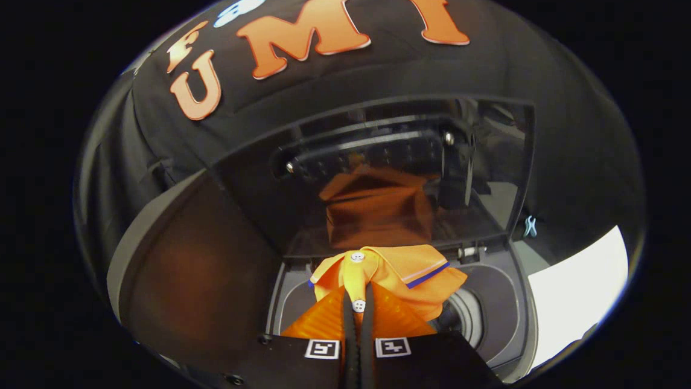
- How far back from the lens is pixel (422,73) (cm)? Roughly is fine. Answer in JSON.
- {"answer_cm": 46}
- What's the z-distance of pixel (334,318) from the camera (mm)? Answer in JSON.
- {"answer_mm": 91}
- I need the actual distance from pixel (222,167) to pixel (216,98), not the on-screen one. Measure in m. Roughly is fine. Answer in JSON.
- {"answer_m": 0.58}
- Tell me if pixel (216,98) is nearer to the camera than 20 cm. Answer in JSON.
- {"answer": false}
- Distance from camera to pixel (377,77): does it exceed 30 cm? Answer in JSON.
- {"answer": true}
